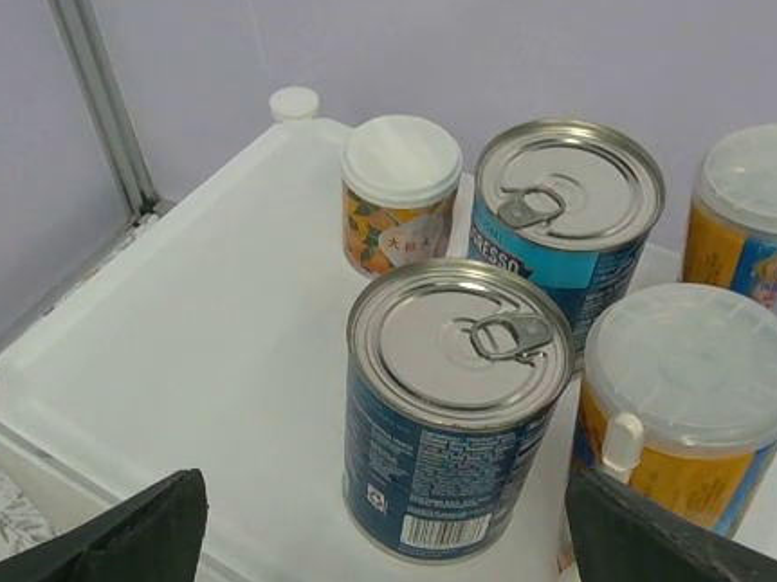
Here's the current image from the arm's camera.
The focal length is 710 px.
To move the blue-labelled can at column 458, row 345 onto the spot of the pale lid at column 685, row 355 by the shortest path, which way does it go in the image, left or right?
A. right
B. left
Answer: A
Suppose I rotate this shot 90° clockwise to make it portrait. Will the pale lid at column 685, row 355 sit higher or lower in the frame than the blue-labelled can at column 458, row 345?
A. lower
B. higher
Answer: A
